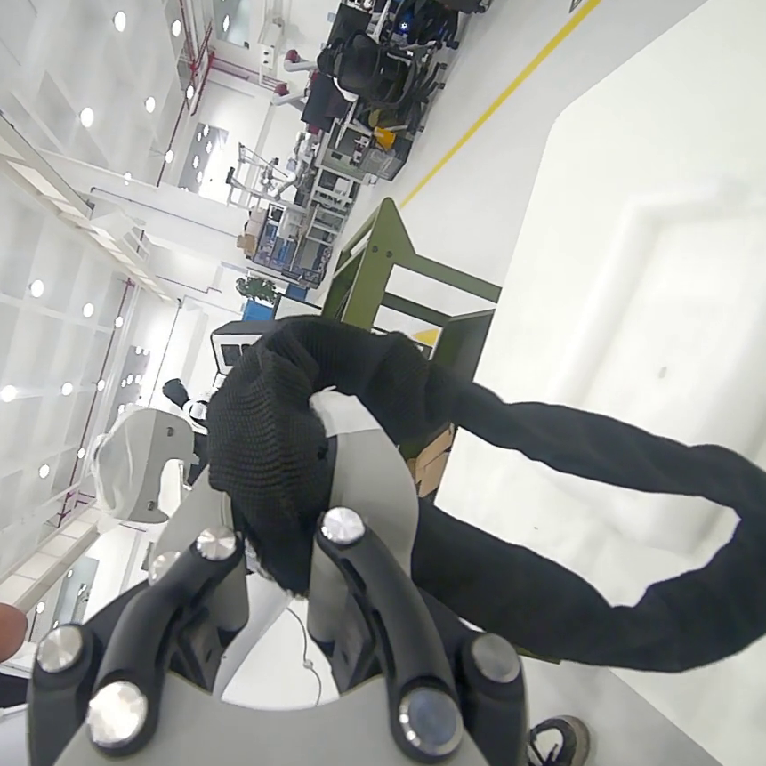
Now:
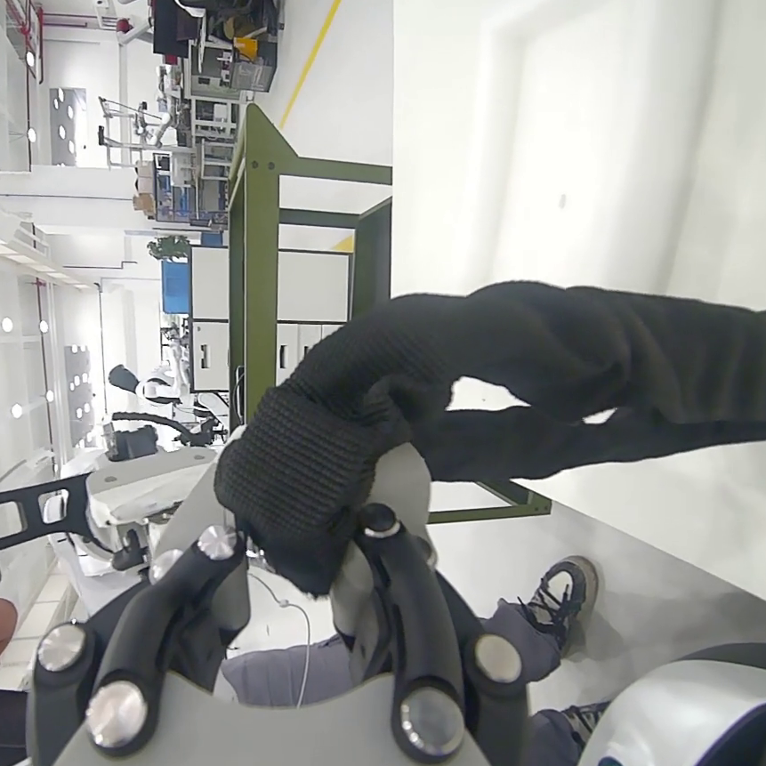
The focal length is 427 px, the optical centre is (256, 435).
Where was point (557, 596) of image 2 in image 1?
[542, 753]
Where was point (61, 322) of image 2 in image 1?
[136, 323]
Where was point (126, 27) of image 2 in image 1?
[283, 91]
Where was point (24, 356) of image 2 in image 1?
[92, 342]
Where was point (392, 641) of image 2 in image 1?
on the gripper
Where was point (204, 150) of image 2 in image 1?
[315, 214]
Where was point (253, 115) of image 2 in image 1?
[387, 207]
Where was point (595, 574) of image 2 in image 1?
[588, 741]
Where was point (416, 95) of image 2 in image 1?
[545, 234]
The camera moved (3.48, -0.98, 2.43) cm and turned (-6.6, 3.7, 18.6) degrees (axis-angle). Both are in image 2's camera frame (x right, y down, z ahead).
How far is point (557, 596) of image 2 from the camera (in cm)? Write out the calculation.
Same point in image 1: (542, 753)
Lens distortion: too large to triangulate
Depth: about 100.1 cm
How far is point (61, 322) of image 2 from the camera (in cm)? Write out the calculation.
Same point in image 1: (136, 323)
Lens distortion: small
Corrected for the turn = (136, 323) rotated by (6.6, -3.7, -18.6) degrees = (62, 318)
Parallax in y = 318 - 322 = -4 px, too small to triangulate
Depth: about 619.7 cm
